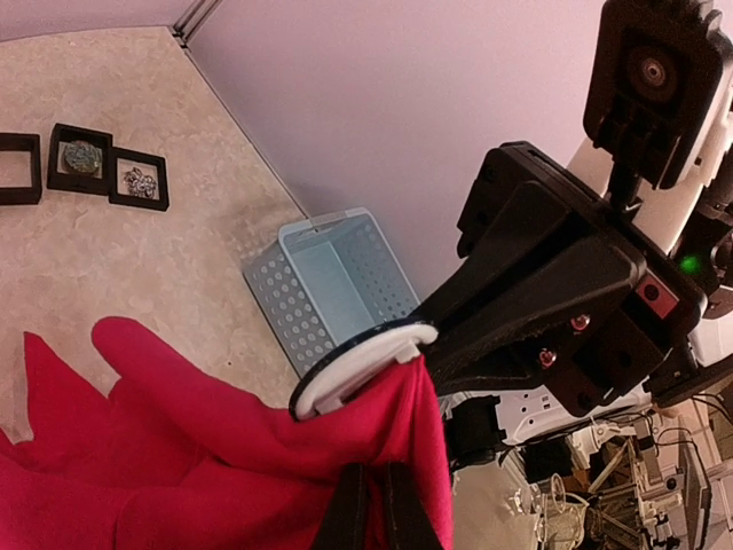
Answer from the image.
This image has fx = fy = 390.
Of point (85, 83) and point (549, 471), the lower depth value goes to point (85, 83).
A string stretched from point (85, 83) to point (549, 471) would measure 1.13 metres.
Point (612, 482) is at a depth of 2.88 metres.
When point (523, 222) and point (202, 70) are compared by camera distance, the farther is point (202, 70).
